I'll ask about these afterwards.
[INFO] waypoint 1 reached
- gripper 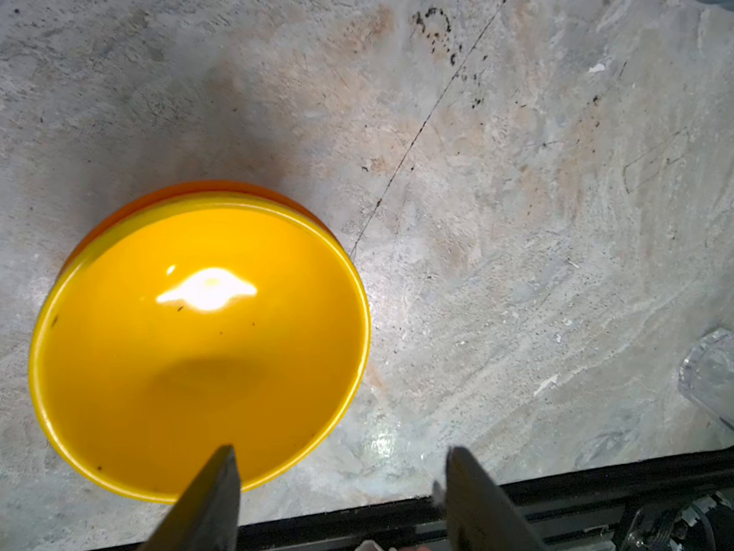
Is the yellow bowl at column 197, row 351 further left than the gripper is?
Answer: Yep
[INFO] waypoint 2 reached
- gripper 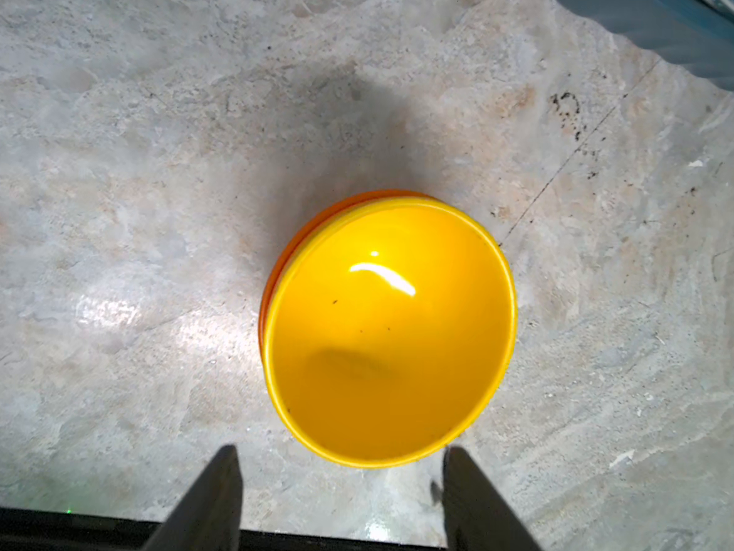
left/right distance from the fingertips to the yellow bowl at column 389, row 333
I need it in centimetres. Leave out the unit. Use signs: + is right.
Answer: +2.8
